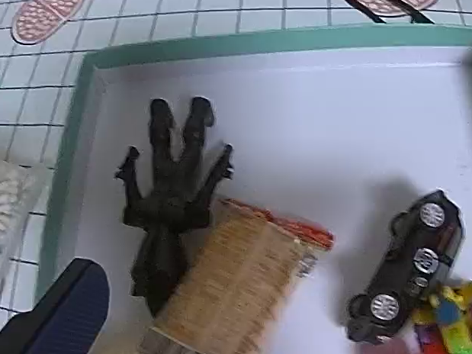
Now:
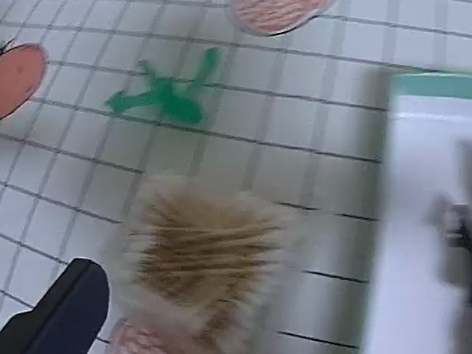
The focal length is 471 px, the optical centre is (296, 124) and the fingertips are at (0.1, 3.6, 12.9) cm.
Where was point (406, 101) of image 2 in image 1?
[98, 74]
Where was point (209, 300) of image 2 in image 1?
out of view
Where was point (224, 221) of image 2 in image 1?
out of view
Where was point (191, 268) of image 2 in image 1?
out of view
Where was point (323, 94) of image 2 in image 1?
[62, 81]
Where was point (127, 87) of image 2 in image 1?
out of view
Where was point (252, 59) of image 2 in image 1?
[20, 64]
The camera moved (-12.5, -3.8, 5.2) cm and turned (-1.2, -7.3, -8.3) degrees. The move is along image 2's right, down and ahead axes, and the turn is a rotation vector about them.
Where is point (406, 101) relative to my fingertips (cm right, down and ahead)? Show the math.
Same point in image 1: (98, 74)
Lens distortion: large, but it mostly cancels out here
With the camera's turn undone = (98, 74) rotated by (1.2, 7.3, 8.3) degrees = (174, 44)
Disparity in x = 174 - 406 = -232 px
Pixels from centre = 174 - 296 = -122 px
Depth = (focal length * move right - pixels from centre * move ahead) / disparity = (471 * (-12.5) - (-122) * 5.2) / (-232) = (-5887.5 - (-634.4)) / (-232) = -5253.1 / (-232) = 22.6 cm
Right of the camera = (x - centre x) * depth / focal length = (406 - 296) * 22.6 / 471 = 5.3 cm
Down from the camera = (y - centre y) * depth / focal length = (101 - 124) * 22.6 / 471 = -1.1 cm
Offset = (right, down, depth) - fingertips = (5.3, -1.1, 22.6) - (0.1, 3.6, 12.9) = (5.2, -4.7, 9.7) cm
Between the fingers? no
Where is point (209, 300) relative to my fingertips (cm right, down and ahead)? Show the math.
Same point in image 1: out of view, so can't triangulate
Depth by eye ~ 18.1 cm
Right of the camera ~ -3.6 cm
Down from the camera ~ 7.2 cm
Offset = (right, down, depth) - fingertips = (-3.6, 7.2, 18.1) - (0.1, 3.6, 12.9) = (-3.7, 3.6, 5.2) cm
Between the fingers? no
